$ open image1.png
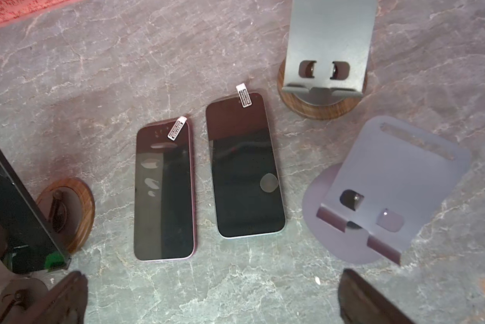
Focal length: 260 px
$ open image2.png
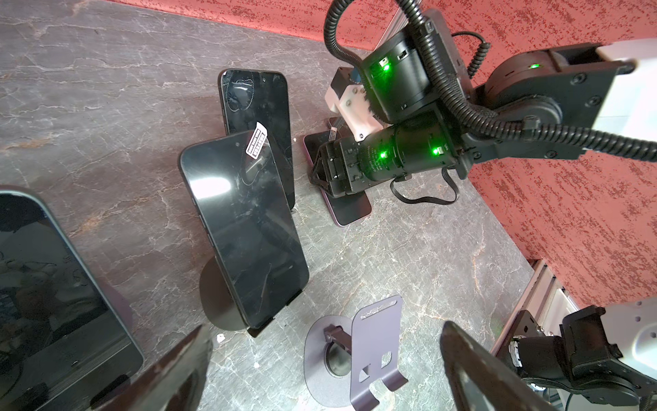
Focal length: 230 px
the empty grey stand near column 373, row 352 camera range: 20.2 centimetres
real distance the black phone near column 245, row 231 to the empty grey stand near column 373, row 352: 14.7 centimetres
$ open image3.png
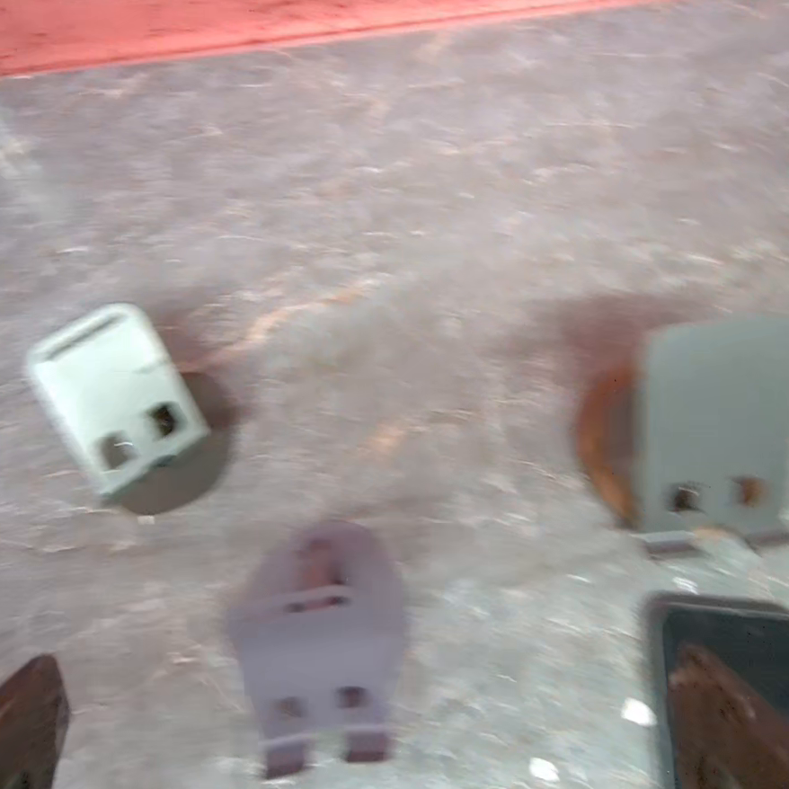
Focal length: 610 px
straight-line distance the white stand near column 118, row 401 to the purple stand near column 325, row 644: 15.5 centimetres
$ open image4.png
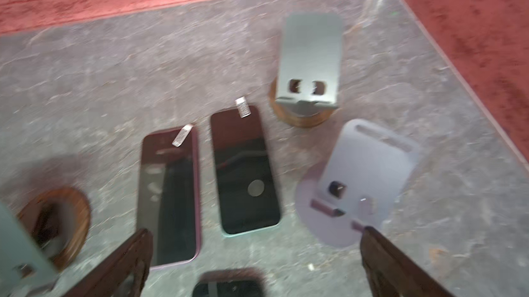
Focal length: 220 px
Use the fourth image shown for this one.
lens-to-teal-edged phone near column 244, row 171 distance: 26.3 centimetres
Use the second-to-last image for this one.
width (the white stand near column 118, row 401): 6.3 centimetres
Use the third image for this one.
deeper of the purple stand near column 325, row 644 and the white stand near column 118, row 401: the white stand
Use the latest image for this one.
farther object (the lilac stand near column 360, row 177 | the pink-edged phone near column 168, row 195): the pink-edged phone
